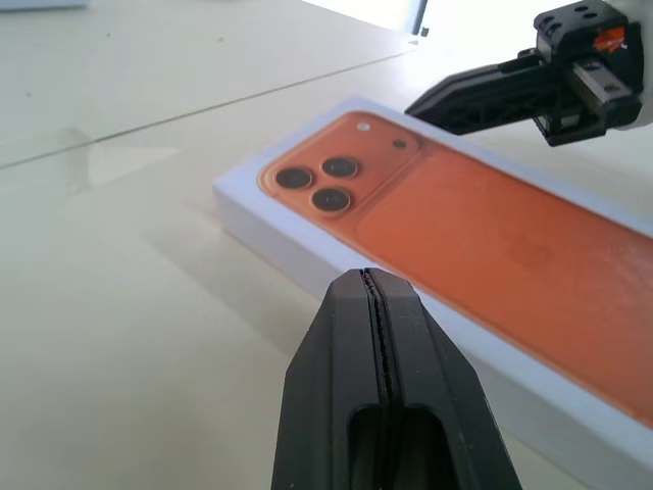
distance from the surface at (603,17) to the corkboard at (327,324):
Not visible.
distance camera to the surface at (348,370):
6 cm.
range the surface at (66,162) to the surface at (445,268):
21 cm.
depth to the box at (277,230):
15 cm.
